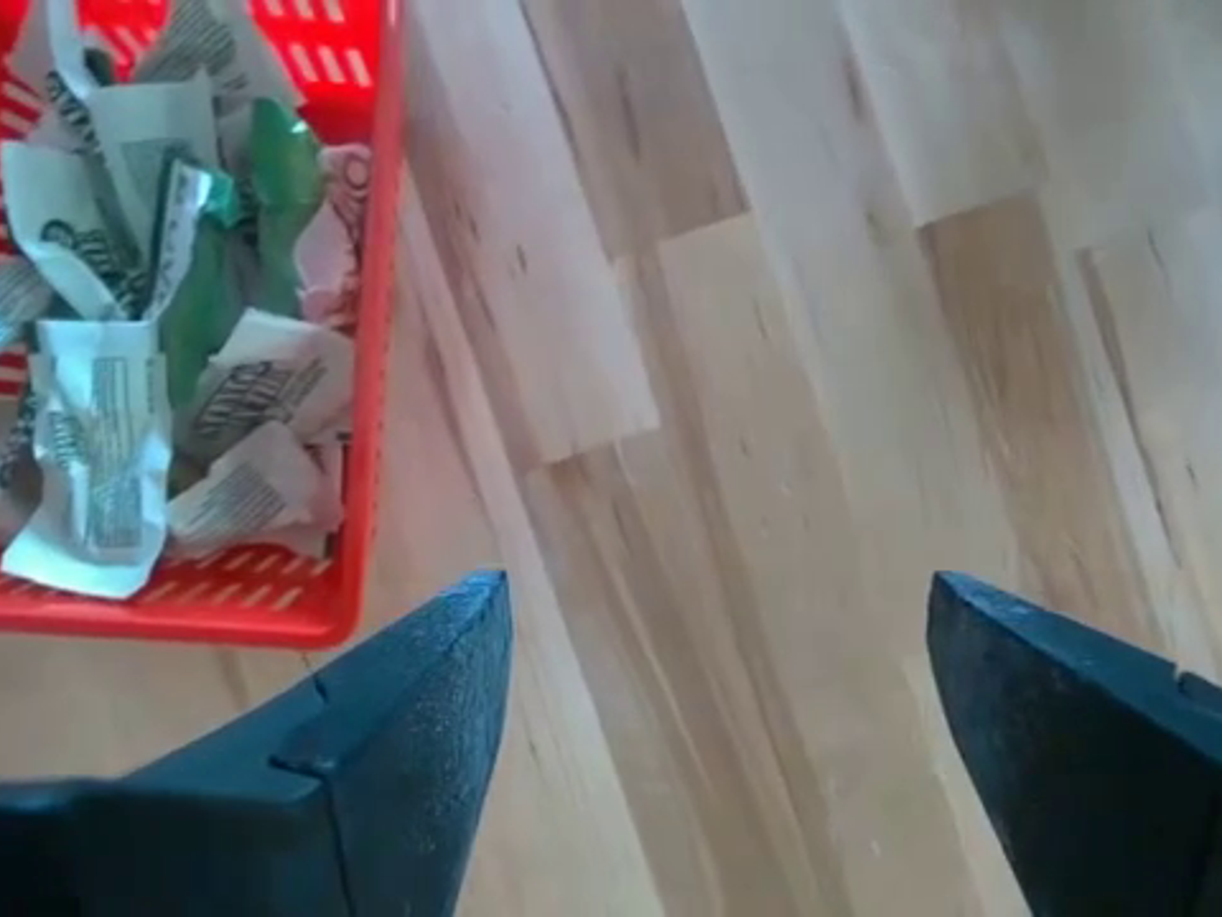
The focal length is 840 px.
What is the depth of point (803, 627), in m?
0.239
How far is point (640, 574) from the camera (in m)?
0.236
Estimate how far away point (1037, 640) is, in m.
0.084
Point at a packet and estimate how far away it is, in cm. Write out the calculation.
Position in the image: (87, 548)
Endpoints: (77, 593), (117, 321)
Size in pixels = √((117 − 77)² + (593 − 321)²) = 275 px
True size ≈ 6.1 cm
Depth = focal length × true size / size in pixels = 840 × 6.1 / 275 = 18.6 cm
